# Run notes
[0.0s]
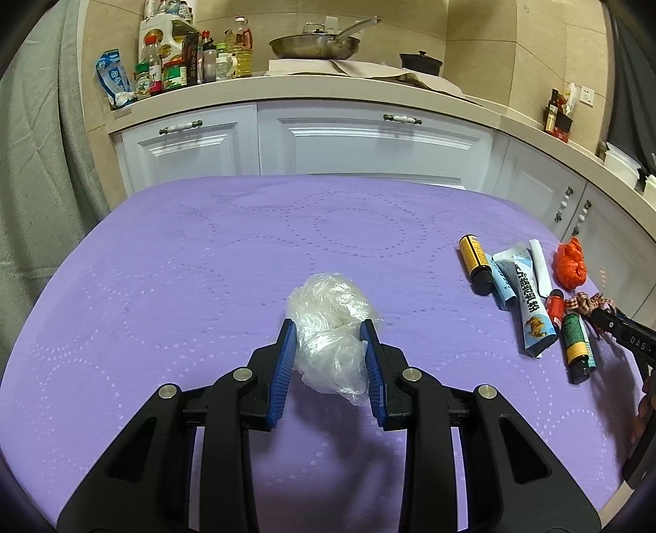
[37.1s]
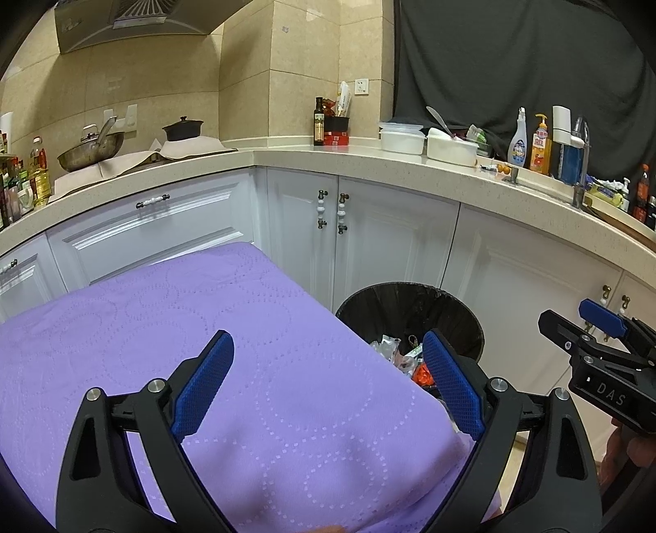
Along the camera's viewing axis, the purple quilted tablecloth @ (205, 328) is 290 millimeters out.
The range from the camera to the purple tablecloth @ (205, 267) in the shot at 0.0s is 220 millimeters.
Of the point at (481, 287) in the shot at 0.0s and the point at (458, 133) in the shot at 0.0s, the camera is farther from the point at (458, 133) in the shot at 0.0s.
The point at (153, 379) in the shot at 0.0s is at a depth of 130 millimeters.
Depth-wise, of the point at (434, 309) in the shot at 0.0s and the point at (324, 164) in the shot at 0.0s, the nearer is the point at (434, 309) in the shot at 0.0s.
